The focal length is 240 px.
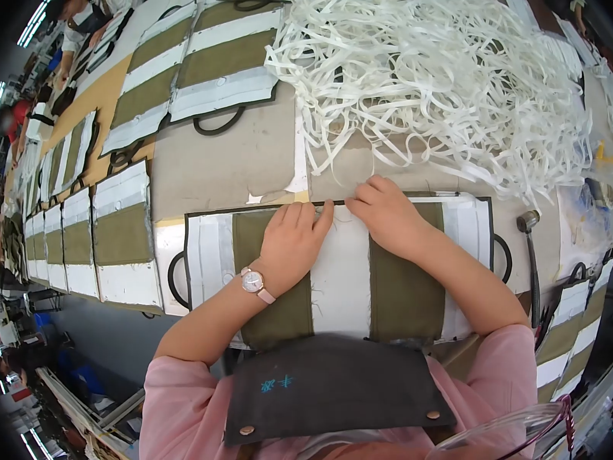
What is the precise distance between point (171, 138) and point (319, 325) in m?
0.45

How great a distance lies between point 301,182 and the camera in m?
0.37

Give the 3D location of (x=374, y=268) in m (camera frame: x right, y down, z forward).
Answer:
(0.101, 0.058, 0.338)

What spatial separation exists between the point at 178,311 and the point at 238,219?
23.0 centimetres

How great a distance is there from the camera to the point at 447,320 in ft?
1.03

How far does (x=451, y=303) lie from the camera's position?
0.32 m

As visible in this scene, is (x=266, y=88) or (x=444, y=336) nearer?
(x=444, y=336)

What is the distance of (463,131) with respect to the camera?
0.980 feet

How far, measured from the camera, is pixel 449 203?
1.059 ft

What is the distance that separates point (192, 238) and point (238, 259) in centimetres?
9.3

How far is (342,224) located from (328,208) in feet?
0.10

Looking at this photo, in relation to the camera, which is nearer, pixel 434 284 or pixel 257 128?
pixel 434 284

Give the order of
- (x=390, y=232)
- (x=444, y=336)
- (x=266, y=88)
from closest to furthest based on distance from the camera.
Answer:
(x=390, y=232) → (x=444, y=336) → (x=266, y=88)

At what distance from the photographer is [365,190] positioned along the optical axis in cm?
29.9

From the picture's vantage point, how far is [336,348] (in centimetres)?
30.9

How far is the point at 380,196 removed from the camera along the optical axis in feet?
0.94

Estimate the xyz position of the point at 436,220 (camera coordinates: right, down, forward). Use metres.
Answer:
(0.201, -0.016, 0.327)

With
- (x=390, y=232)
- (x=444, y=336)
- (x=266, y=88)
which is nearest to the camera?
(x=390, y=232)

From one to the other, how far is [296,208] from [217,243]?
15.6 centimetres

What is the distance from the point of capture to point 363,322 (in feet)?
1.10

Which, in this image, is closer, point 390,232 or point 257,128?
point 390,232

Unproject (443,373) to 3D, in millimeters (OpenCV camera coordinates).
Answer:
(178, 187, 228)

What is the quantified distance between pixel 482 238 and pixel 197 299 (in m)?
0.49
